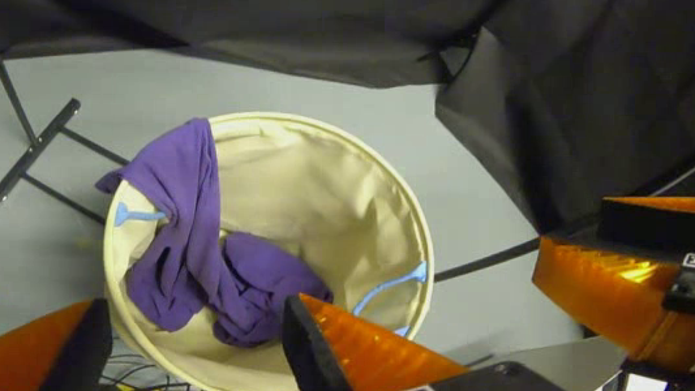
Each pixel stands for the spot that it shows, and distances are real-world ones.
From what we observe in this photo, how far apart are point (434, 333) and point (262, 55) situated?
96.3 centimetres

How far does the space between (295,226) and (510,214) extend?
95.9 centimetres

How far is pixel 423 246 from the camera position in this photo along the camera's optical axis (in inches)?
21.53

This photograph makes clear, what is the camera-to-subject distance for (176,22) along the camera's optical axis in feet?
2.564

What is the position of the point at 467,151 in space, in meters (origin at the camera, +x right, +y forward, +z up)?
(0.417, 1.396, 0.146)

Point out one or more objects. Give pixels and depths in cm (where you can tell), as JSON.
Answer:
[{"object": "purple shirt", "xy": [204, 261]}, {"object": "round cream laundry hamper", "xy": [356, 189], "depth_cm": 61.4}]

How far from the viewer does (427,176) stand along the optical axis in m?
1.270

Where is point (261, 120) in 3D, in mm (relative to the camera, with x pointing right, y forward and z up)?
(-111, 528, 111)

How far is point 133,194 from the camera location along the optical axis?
38.4 cm

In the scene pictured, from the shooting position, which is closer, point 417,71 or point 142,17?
point 142,17

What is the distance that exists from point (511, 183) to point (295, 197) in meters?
0.979

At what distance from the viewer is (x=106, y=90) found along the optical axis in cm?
84.8

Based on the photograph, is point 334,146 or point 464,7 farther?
point 464,7

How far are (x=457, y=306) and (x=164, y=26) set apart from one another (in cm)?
114.0

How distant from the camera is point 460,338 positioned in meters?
1.137

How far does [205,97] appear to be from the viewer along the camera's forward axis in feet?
3.199

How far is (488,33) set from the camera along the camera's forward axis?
4.017 ft

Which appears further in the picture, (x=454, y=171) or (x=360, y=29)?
(x=454, y=171)
